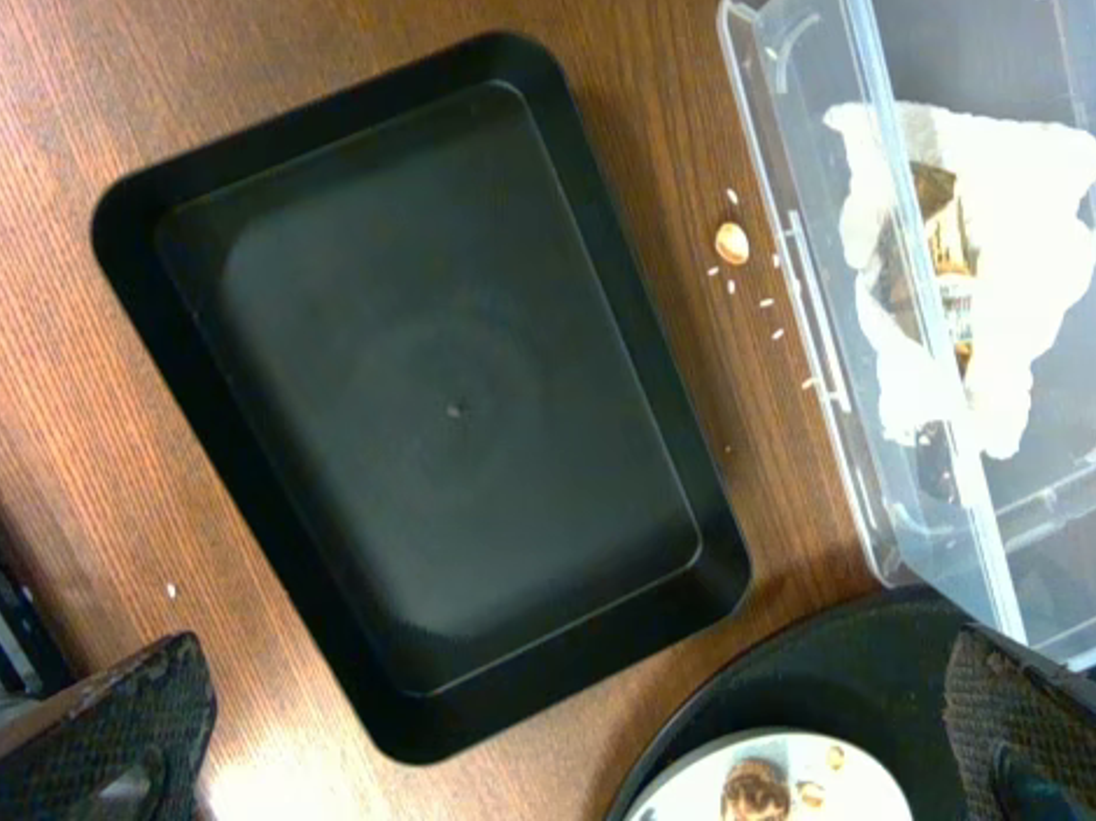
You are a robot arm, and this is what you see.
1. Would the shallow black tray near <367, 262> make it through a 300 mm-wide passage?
yep
